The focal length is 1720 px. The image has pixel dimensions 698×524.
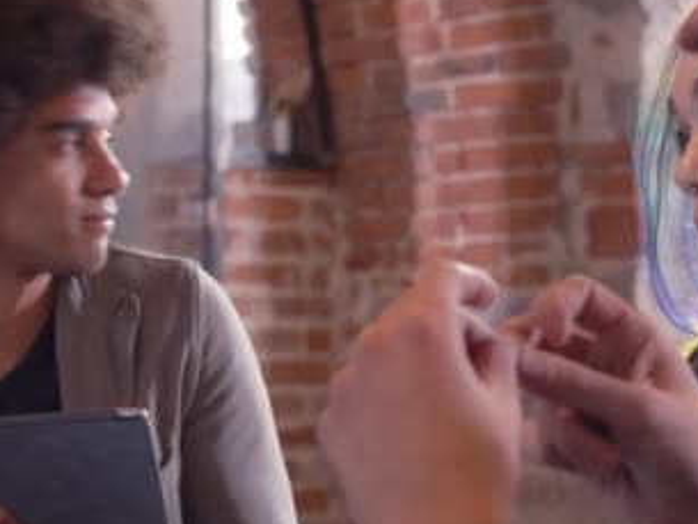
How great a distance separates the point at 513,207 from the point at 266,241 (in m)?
0.75

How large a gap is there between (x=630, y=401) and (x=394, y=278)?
3.08m

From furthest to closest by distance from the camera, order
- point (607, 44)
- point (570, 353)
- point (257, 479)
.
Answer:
1. point (607, 44)
2. point (257, 479)
3. point (570, 353)

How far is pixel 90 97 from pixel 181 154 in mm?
2060

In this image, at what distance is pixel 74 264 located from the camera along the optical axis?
74.2 inches

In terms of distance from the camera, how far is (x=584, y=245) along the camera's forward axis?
11.7 ft

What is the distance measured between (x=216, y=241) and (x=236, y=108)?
0.38 metres

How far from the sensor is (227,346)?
6.14 ft

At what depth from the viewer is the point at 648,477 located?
103cm

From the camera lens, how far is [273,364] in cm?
417

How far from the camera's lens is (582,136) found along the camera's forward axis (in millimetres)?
3563

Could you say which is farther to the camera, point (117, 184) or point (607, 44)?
point (607, 44)

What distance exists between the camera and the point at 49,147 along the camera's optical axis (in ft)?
6.43

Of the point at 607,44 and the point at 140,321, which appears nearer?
the point at 140,321

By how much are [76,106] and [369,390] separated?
1.19m

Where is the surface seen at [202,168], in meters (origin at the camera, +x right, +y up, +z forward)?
(-0.34, 0.22, 4.00)

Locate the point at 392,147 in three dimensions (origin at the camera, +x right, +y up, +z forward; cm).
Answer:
(10, 27, 405)

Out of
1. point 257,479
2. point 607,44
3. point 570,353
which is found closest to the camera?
point 570,353

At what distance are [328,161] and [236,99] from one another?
10.8 inches

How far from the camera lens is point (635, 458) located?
3.37 feet

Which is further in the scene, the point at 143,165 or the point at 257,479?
the point at 143,165

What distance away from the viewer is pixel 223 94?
4115mm

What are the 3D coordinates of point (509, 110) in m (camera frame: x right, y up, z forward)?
(0.34, 0.32, 3.66)
